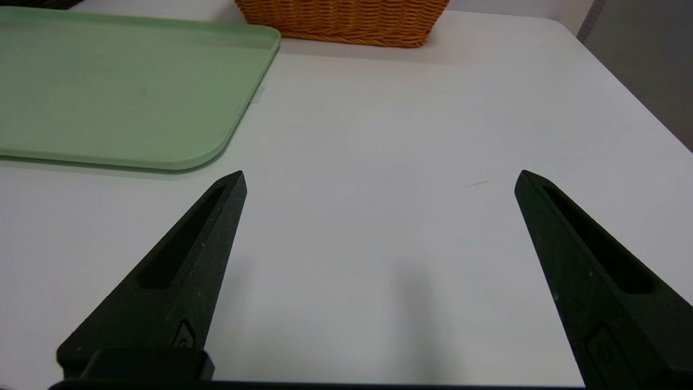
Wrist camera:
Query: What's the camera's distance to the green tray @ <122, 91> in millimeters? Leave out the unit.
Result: 328
